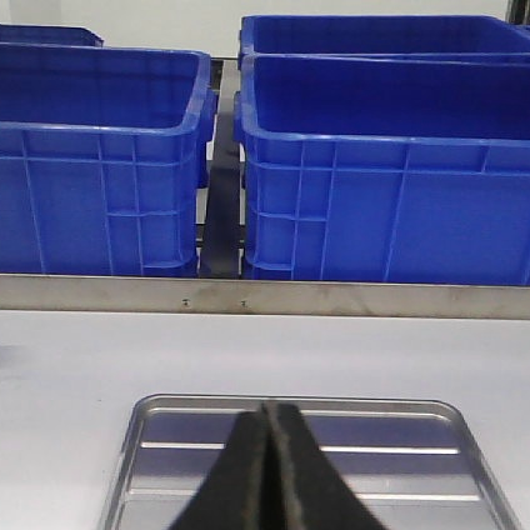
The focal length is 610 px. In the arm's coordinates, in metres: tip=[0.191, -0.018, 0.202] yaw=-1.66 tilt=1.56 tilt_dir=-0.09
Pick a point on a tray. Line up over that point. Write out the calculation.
Tray: at (406, 455)
Going straight down, the gripper lands: below the image
Gap right in the image ≈ 0.103 m
Gap up in the image ≈ 0.250 m
Image right, in the arm's axes = (cos(yaw), sin(yaw)) = (cos(-1.66), sin(-1.66)) = (-0.089, -0.996)
Image up, in the arm's axes = (-sin(yaw), cos(yaw)) = (0.996, -0.089)
Move = gap right × image right + gap up × image up = 0.103 × (-0.089, -0.996) + 0.250 × (0.996, -0.089) = (0.240, -0.125) m
New position = tip + move = (0.191, -0.018) + (0.240, -0.125) = (0.431, -0.143) m
Length of the move = √(0.240² + (-0.125)²) = 0.271 m
Already lined up (within 0.02 m)? 0.271 ≥ 0.02, so no
